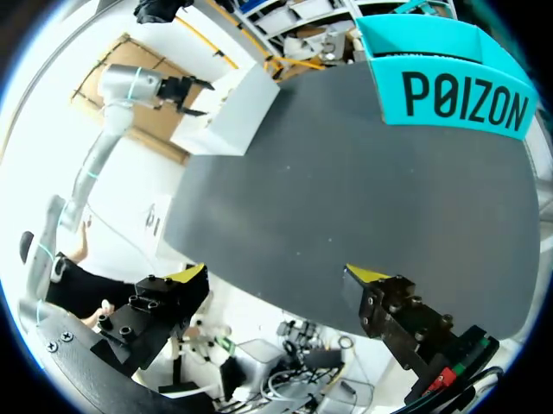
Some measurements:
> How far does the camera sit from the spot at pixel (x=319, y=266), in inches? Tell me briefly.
In camera coordinates, the spot at pixel (x=319, y=266) has a depth of 11.4 inches.
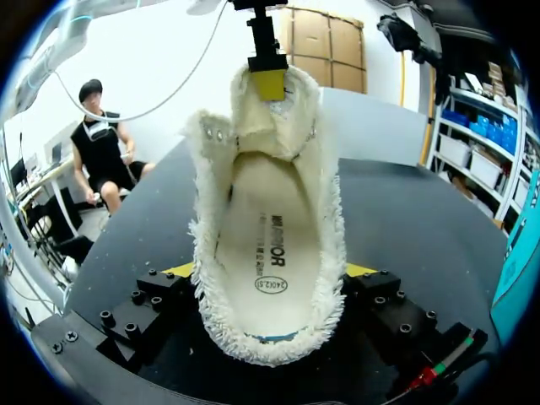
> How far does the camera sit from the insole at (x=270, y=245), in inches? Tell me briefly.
In camera coordinates, the insole at (x=270, y=245) has a depth of 4.4 inches.
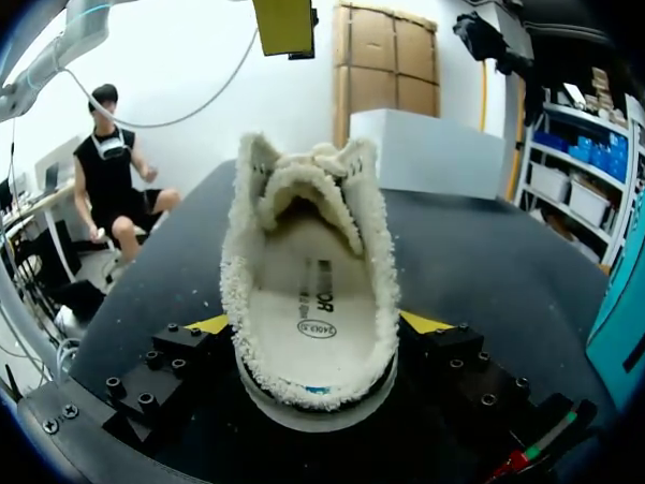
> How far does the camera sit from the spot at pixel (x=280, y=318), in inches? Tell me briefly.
In camera coordinates, the spot at pixel (x=280, y=318) has a depth of 3.9 inches.
